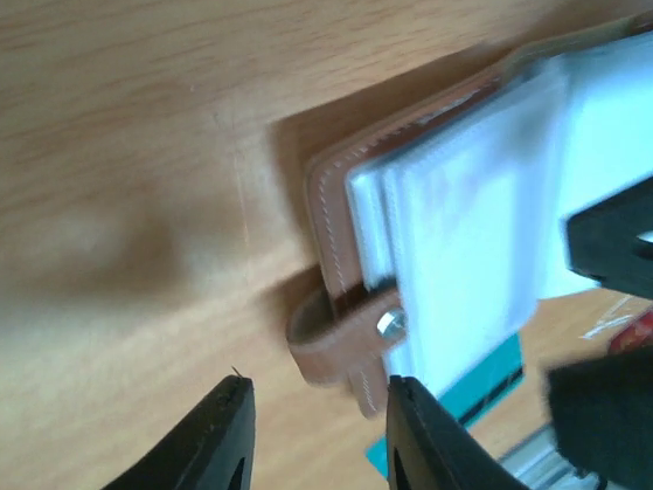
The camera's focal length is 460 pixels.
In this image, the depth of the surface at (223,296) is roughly 11 centimeters.
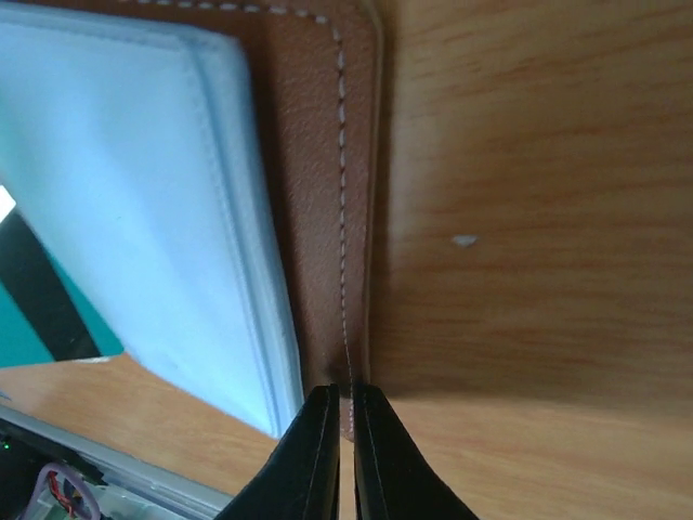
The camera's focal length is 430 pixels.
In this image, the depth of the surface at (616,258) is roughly 5 centimeters.
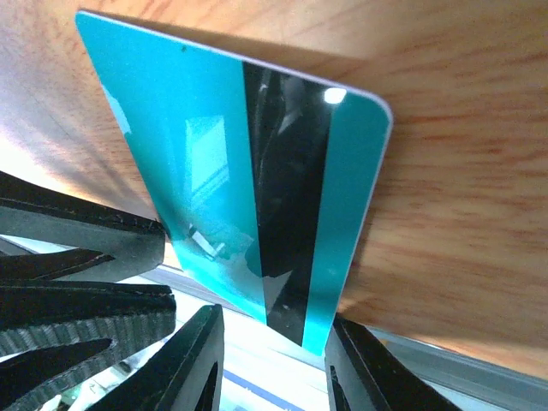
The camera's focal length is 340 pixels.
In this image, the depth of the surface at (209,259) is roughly 9 centimeters.
